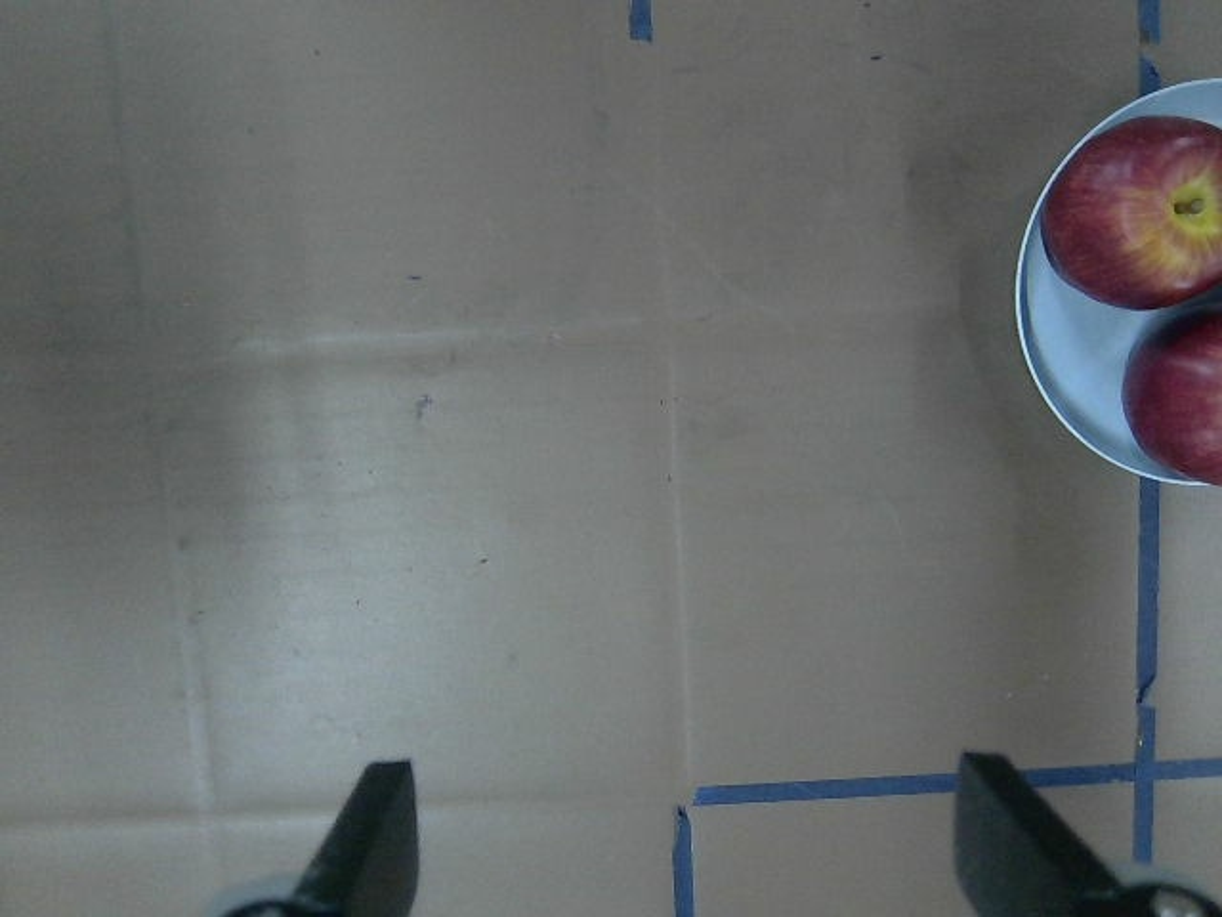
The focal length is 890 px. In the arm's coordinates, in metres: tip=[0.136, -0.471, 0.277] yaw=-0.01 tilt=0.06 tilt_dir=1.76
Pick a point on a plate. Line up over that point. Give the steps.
Plate: at (1079, 339)
Where the gripper would land: (648, 548)
Error right in the picture ≈ 0.204 m
Error up in the picture ≈ 0.096 m
Picture right, in the arm's axes = (cos(yaw), sin(yaw)) = (cos(-0.01), sin(-0.01)) = (1.000, -0.010)
Picture up, in the arm's axes = (-sin(yaw), cos(yaw)) = (0.010, 1.000)
Move = error right · picture right + error up · picture up = 0.204 · (1.000, -0.010) + 0.096 · (0.010, 1.000) = (0.205, 0.094) m
Goal = tip + move = (0.136, -0.471) + (0.205, 0.094) = (0.341, -0.377) m
Length of the move = √(0.205² + 0.094²) = 0.226 m
Lined up already (within 0.02 m)? 0.226 ≥ 0.02, so no
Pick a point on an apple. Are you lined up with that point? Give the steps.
Apple: at (1131, 220)
Where the gripper would land: (648, 548)
Error right in the picture ≈ 0.193 m
Error up in the picture ≈ 0.138 m
Picture right, in the arm's axes = (cos(yaw), sin(yaw)) = (cos(-0.01), sin(-0.01)) = (1.000, -0.010)
Picture up, in the arm's axes = (-sin(yaw), cos(yaw)) = (0.010, 1.000)
Move = error right · picture right + error up · picture up = 0.193 · (1.000, -0.010) + 0.138 · (0.010, 1.000) = (0.194, 0.136) m
Goal = tip + move = (0.136, -0.471) + (0.194, 0.136) = (0.330, -0.335) m
Length of the move = √(0.194² + 0.136²) = 0.237 m
Lined up (within 0.02 m)? 0.237 ≥ 0.02, so no
